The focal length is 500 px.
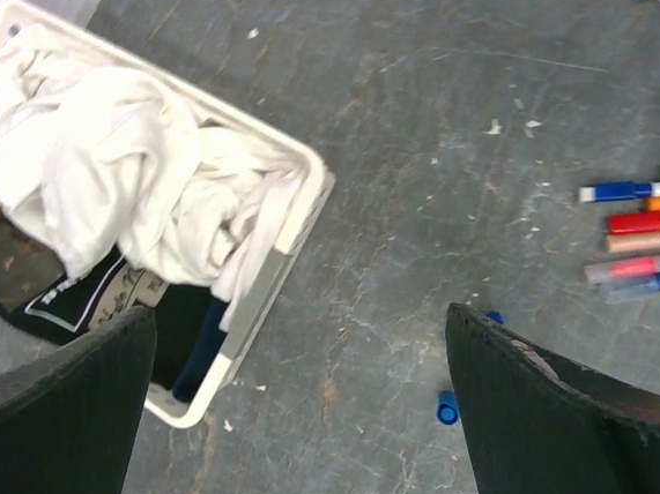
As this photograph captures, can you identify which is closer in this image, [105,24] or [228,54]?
[228,54]

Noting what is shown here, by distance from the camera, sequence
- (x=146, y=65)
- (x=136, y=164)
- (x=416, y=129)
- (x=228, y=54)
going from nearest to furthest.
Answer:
(x=136, y=164) < (x=146, y=65) < (x=416, y=129) < (x=228, y=54)

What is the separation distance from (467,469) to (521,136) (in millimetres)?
242

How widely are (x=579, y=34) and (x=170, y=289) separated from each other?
328 millimetres

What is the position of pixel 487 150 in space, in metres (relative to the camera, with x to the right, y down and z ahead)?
(0.110, -0.068, 0.358)

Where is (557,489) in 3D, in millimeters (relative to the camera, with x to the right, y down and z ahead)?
(38, 40, 84)

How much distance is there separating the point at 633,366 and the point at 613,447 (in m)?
0.319

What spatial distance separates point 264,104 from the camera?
1.310 ft

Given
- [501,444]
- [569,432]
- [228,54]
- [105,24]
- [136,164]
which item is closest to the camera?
[569,432]

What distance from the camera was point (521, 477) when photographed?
97mm

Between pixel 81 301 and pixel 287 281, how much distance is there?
0.152 meters

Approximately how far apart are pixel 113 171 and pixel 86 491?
0.224 m

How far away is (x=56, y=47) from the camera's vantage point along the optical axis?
37.1 centimetres

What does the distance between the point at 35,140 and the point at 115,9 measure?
180mm

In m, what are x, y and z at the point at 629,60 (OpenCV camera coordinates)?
(0.195, -0.122, 0.335)

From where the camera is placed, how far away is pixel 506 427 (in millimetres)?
104

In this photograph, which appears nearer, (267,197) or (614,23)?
(267,197)

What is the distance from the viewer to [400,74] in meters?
0.372

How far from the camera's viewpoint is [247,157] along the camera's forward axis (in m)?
0.339

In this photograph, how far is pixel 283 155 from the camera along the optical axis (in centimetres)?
33.4

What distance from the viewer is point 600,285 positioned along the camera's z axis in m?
0.336

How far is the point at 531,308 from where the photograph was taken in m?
0.354

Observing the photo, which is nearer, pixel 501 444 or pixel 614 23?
pixel 501 444
